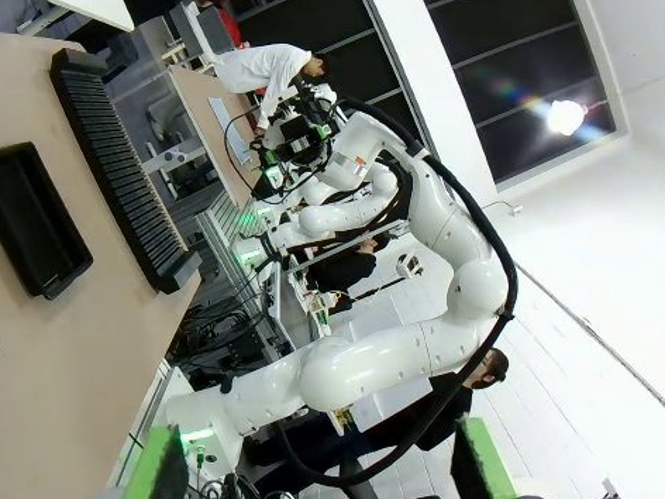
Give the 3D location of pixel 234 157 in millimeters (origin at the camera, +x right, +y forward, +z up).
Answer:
(-430, 2200, 410)

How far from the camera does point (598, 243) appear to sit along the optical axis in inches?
144.18

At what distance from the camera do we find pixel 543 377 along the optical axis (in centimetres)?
285.6

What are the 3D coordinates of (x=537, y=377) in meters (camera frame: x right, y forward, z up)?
(1.258, 2.876, -0.768)

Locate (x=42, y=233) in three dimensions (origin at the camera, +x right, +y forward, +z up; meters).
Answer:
(-0.375, 0.588, 0.024)

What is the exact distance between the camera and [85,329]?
604mm

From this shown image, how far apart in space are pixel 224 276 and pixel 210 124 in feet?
2.086

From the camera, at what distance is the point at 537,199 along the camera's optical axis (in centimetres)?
470.3

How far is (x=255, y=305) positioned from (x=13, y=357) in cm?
161.7

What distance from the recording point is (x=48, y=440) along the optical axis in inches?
17.47

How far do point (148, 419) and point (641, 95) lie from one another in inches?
197.64

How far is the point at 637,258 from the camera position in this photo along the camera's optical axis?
128.53 inches

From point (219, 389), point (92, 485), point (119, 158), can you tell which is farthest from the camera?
point (219, 389)

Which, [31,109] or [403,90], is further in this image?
[403,90]

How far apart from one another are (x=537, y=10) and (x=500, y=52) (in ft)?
2.091

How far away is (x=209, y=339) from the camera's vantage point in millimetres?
2477

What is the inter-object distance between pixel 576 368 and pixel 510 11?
357.2 cm

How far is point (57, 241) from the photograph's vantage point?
2.011ft

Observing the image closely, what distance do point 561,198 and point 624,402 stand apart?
2580mm

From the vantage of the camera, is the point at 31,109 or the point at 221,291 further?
the point at 221,291

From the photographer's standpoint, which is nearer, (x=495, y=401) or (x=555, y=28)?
(x=495, y=401)

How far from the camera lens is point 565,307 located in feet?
10.620

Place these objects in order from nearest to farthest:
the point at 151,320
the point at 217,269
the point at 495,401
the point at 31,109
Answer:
the point at 31,109 → the point at 151,320 → the point at 217,269 → the point at 495,401
